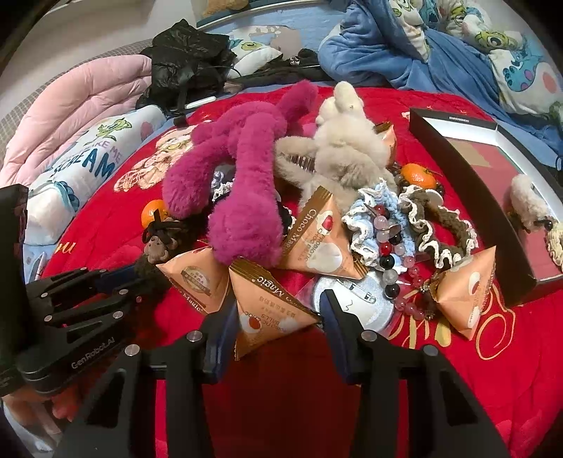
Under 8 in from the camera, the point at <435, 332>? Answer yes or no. yes
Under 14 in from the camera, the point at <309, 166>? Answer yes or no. yes
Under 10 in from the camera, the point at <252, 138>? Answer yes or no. yes
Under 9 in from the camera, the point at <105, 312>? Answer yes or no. yes
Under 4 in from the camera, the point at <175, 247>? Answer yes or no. no
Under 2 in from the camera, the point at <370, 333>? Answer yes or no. no
